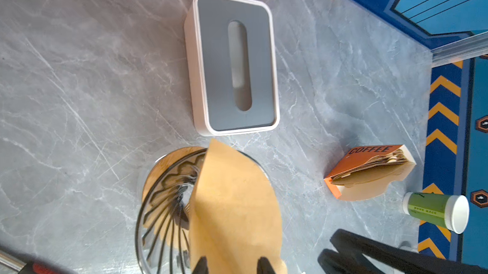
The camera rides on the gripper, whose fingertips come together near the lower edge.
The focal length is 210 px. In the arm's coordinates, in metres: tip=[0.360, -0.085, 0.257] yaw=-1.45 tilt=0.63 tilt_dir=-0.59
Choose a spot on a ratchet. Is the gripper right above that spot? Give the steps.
Ratchet: pixel (7, 257)
Spot straight below the gripper: (161, 186)
Offset right in the image ≈ -0.168 m
Offset up in the image ≈ -0.062 m
Image right, in the arm's axes = (cos(yaw), sin(yaw)) = (cos(-1.45), sin(-1.45)) = (0.121, -0.993)
Image up, in the arm's axes = (-sin(yaw), cos(yaw)) = (0.993, 0.121)
Move = offset right × image right + offset up × image up = -0.168 × (0.121, -0.993) + (-0.062) × (0.993, 0.121) = (-0.082, 0.159) m
Target = tip + move = (0.360, -0.085) + (-0.082, 0.159) = (0.278, 0.074) m
Distance to move = √((-0.082)² + 0.159²) = 0.179 m
Lined up (within 0.02 m)? 0.179 ≥ 0.02, so no
